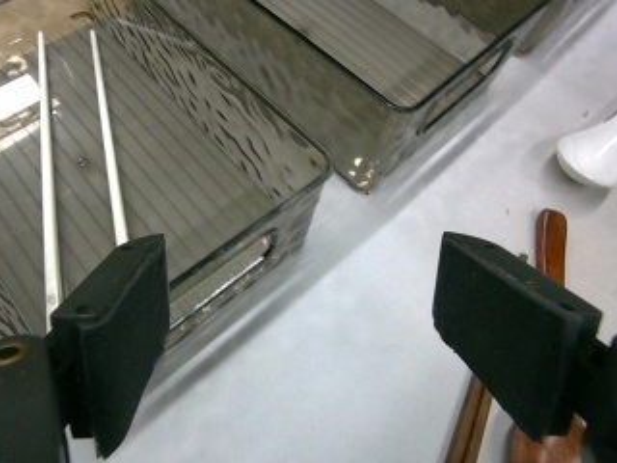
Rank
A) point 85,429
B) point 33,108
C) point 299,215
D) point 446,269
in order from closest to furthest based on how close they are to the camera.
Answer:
point 85,429
point 446,269
point 299,215
point 33,108

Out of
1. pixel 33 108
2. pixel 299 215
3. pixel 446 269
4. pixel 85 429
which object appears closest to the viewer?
pixel 85 429

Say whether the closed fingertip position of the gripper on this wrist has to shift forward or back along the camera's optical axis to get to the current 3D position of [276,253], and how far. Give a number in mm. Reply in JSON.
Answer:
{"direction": "forward", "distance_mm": 100}

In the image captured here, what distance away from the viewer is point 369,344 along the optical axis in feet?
0.753

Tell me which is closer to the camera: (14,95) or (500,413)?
(500,413)

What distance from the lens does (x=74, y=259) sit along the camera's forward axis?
22.2 cm

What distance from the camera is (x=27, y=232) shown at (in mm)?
225

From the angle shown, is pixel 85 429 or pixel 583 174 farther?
pixel 583 174

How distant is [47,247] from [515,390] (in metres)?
0.230

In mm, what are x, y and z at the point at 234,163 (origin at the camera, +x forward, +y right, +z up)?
(264, -48, 44)

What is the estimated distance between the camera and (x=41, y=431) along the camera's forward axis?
0.154ft

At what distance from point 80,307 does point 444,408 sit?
0.668ft

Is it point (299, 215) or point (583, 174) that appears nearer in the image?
point (299, 215)

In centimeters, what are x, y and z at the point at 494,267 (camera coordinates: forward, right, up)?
(8.5, 3.6, -0.7)

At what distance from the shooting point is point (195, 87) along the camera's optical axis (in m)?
0.242

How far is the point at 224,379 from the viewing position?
21.0 centimetres

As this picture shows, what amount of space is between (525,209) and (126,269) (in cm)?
26.9

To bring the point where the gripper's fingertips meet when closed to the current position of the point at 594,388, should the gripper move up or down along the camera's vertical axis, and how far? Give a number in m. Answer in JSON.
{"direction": "down", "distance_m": 0.017}

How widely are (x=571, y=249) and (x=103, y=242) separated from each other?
28.3cm

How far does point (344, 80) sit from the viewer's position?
0.213m

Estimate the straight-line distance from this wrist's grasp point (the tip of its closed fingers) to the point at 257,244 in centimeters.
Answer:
7.3

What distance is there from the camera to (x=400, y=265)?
0.253 meters

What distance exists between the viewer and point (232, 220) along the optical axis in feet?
0.812

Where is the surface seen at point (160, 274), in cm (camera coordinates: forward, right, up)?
(9.0, -3.3, -1.0)

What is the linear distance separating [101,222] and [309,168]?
128 mm

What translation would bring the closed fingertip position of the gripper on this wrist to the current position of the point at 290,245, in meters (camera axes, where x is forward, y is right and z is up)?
(0.111, -0.009, 0.000)

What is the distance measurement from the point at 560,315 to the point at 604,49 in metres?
0.389
